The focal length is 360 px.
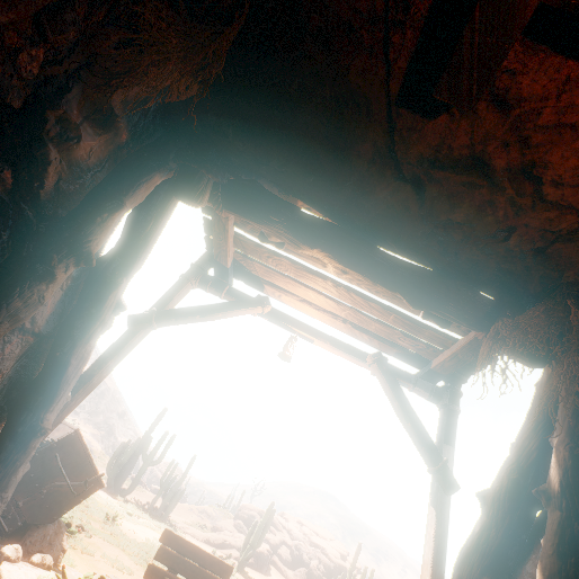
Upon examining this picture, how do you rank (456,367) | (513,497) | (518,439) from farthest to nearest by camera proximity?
1. (456,367)
2. (518,439)
3. (513,497)

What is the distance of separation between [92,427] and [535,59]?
55.1 meters

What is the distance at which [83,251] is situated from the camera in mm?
3168

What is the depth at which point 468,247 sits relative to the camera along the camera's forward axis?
11.2 feet

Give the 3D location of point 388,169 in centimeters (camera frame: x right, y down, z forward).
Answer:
(86, -104, 319)

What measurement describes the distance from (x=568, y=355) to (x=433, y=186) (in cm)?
166

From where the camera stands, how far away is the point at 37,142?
107 inches

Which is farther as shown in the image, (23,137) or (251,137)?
(251,137)

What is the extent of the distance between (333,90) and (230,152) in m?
1.22

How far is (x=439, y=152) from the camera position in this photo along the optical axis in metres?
2.90

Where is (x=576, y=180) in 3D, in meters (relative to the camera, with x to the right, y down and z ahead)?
(2.08, -0.78, 2.63)

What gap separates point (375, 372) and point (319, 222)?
9.40ft

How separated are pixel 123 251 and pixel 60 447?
306cm

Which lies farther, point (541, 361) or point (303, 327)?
point (303, 327)

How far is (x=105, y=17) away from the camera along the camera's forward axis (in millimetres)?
2627

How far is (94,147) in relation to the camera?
3115 mm

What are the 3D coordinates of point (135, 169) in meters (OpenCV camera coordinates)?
(-1.49, -1.16, 3.58)

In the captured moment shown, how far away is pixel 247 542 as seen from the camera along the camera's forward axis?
1827cm

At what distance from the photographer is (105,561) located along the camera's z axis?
757 centimetres

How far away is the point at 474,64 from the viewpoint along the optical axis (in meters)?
2.11

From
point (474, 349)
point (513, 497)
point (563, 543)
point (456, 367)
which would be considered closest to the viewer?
point (563, 543)

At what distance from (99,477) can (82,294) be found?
3.03m

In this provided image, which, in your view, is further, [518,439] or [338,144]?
[518,439]
